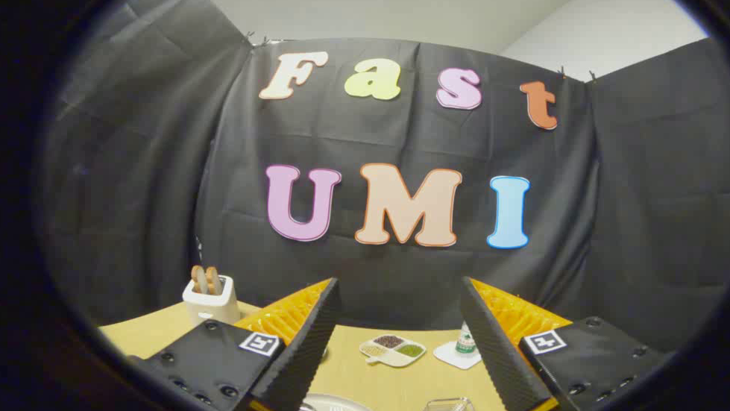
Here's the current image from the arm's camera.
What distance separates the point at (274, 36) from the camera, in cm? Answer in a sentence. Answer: The point at (274, 36) has a depth from the camera of 158.6 cm.
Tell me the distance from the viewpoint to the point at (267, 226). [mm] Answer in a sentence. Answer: The depth of the point at (267, 226) is 881 mm.
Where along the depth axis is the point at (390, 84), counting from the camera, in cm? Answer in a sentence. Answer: The point at (390, 84) sits 85.2 cm from the camera.
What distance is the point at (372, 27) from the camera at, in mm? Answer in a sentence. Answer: Relative to the camera, the point at (372, 27) sits at a depth of 1514 mm.
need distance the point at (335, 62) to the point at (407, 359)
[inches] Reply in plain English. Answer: Straight-line distance, the point at (335, 62) to the point at (407, 359): 50.1 in.
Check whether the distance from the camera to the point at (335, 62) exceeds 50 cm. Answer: yes
